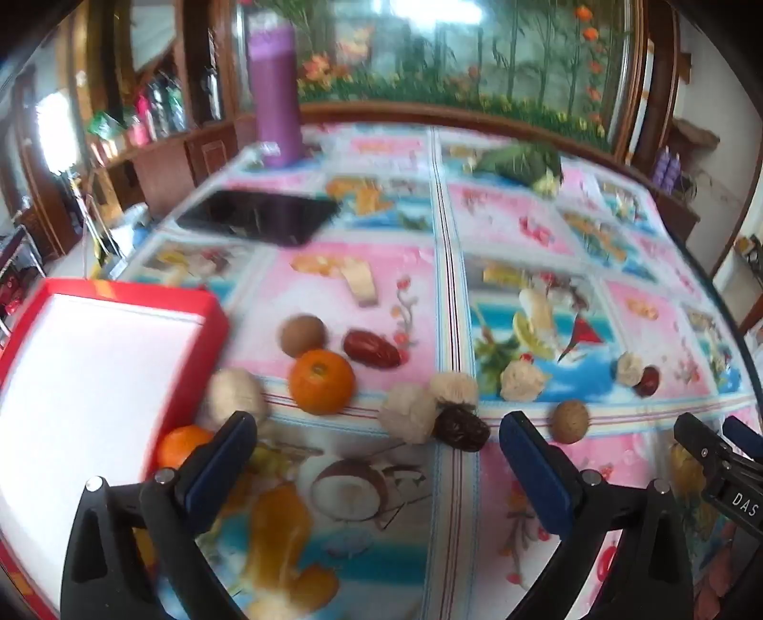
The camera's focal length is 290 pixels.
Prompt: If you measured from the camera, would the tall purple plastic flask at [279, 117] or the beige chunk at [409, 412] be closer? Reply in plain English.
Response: In the depth comparison of the tall purple plastic flask at [279, 117] and the beige chunk at [409, 412], the closer one is the beige chunk.

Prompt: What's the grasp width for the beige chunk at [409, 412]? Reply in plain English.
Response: The width of the beige chunk at [409, 412] is 2.4 centimetres.

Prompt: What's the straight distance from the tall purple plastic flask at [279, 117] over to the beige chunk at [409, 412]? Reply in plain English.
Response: The distance separating the tall purple plastic flask at [279, 117] and the beige chunk at [409, 412] is roughly 39.4 centimetres.

